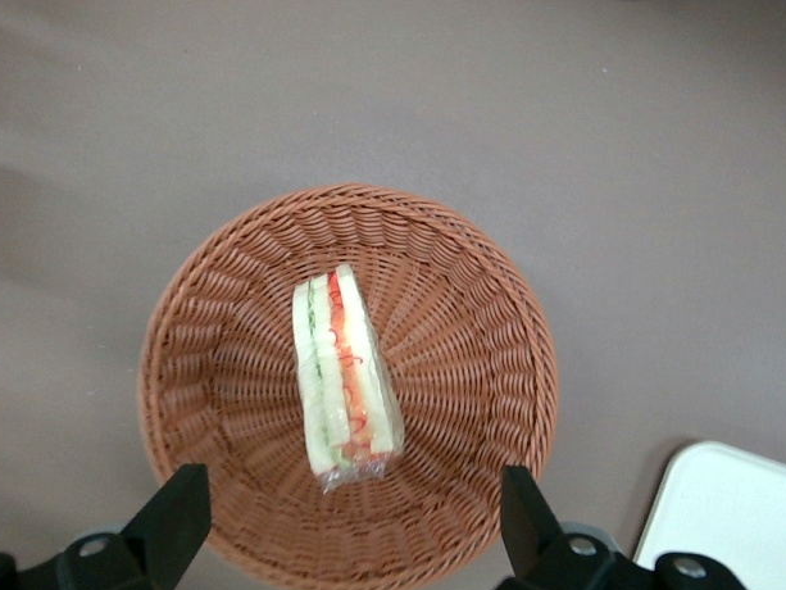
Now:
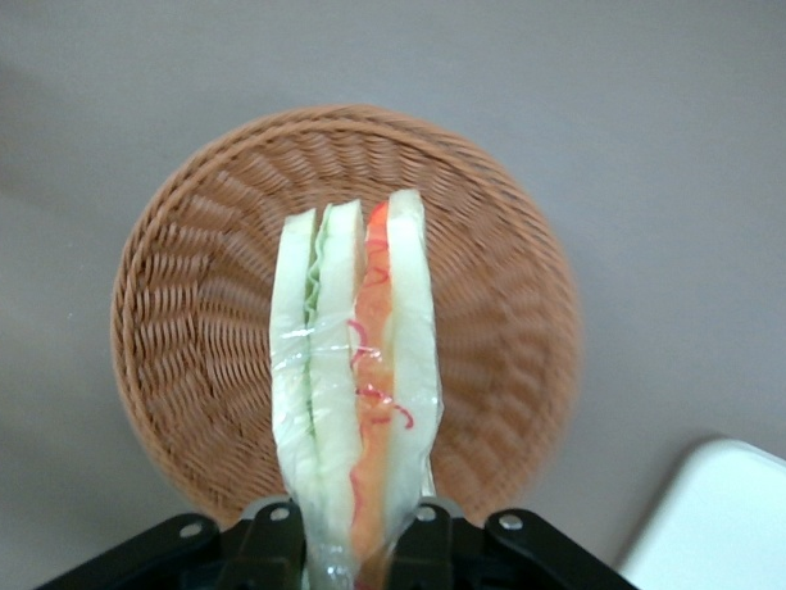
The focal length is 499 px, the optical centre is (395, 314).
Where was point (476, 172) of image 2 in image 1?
[451, 229]
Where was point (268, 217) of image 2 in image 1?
[274, 286]
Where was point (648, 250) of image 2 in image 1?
[604, 282]
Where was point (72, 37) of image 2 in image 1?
[94, 151]
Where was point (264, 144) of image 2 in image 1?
[270, 222]
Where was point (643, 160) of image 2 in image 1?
[587, 208]
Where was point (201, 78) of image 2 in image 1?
[207, 174]
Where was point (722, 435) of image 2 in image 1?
[702, 438]
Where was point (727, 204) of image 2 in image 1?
[662, 237]
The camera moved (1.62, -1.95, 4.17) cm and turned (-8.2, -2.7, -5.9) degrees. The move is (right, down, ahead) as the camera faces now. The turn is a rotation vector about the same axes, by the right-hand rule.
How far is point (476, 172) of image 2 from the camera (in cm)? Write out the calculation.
Same point in image 1: (451, 229)
Lens distortion: small
Without the rotation = (451, 229) rotated by (8.2, 2.7, 5.9) degrees = (490, 160)
Shift in x = 490 - 476 = 14 px
Pixels from centre = 490 - 395 = 95 px
Depth = (focal length * move right - pixels from centre * move ahead) / shift = (499 * 1.62 - 95 * 4.17) / 14 = (808.38 - 396.15) / 14 = 412.23 / 14 = 29.4 cm
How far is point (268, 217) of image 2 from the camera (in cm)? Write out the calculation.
Same point in image 1: (274, 286)
Lens distortion: small
Without the rotation = (274, 286) rotated by (8.2, 2.7, 5.9) degrees = (304, 203)
Shift in x = 304 - 268 = 36 px
Pixels from centre = 304 - 395 = -91 px
Depth = (focal length * move right - pixels from centre * move ahead) / shift = (499 * 1.62 - (-91) * 4.17) / 36 = (808.38 - (-379.47)) / 36 = 1187.85 / 36 = 33.0 cm
